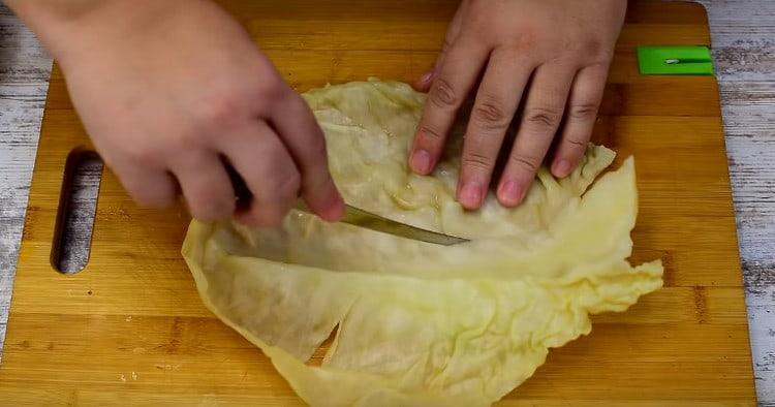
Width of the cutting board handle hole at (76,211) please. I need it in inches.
~0.9 inches
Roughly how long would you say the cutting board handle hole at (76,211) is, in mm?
~74 millimetres
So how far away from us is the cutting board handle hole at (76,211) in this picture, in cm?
~72.0 centimetres
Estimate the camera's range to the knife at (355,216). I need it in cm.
~68.8 centimetres
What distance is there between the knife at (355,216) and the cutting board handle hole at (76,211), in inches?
~6.7 inches
